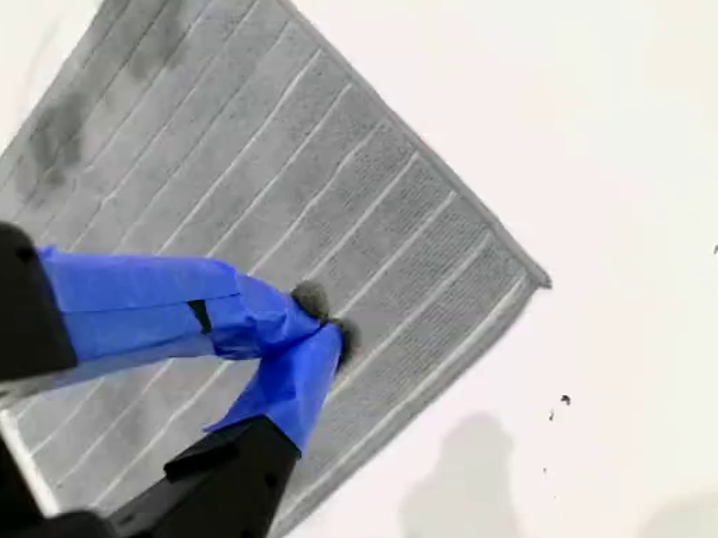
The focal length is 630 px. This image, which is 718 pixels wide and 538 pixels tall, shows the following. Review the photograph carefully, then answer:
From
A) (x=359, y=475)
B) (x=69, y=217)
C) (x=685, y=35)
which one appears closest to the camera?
(x=685, y=35)

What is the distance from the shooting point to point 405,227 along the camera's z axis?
10.32 inches

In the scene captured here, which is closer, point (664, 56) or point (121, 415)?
point (664, 56)

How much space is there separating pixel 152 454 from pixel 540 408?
18.6cm

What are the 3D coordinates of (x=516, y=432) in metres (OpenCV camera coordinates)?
(0.060, 0.063, 0.242)

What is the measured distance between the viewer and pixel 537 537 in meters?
0.237

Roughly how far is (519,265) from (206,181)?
15.0 centimetres

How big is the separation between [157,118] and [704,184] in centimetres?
24.3

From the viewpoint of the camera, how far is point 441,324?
255 mm

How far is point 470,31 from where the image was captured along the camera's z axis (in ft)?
0.842

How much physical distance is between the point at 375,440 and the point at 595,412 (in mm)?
90

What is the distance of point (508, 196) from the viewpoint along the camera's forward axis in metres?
0.246

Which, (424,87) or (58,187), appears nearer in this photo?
(424,87)

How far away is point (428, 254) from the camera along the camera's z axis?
0.846ft

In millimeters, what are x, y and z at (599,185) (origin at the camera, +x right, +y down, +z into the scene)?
(88, -31, 230)

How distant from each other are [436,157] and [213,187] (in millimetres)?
107

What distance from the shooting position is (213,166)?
29.9cm

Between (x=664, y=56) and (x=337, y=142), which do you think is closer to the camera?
(x=664, y=56)

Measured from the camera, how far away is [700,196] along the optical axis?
215 millimetres

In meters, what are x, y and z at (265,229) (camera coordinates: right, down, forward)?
(-0.042, -0.018, 0.286)

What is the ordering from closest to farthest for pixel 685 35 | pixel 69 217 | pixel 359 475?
1. pixel 685 35
2. pixel 359 475
3. pixel 69 217

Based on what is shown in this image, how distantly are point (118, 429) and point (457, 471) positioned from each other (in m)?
0.172

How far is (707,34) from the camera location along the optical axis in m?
0.215
